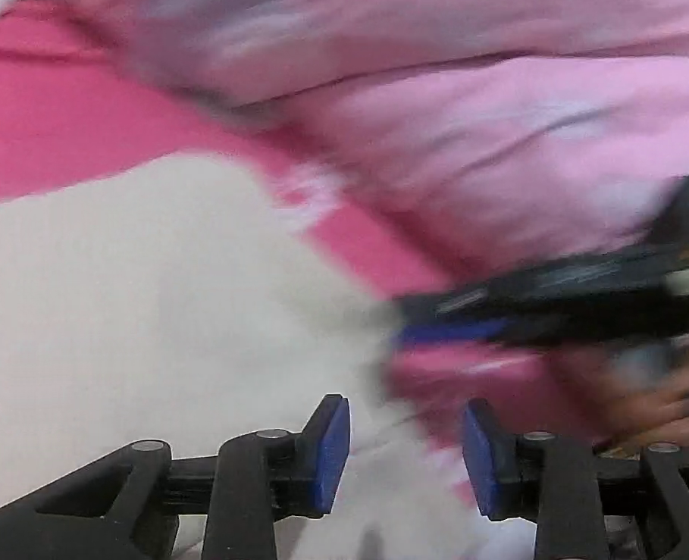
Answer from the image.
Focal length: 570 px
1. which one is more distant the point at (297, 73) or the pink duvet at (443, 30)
point at (297, 73)
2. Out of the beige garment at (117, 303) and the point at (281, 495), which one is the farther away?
beige garment at (117, 303)
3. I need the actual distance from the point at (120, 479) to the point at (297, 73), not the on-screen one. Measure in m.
0.39
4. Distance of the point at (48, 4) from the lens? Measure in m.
0.47
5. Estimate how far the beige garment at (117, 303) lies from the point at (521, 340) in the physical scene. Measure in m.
0.20
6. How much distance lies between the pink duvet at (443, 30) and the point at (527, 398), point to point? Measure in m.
0.26
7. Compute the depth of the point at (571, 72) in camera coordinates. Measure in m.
0.34
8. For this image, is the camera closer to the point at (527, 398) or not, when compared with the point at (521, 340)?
nope
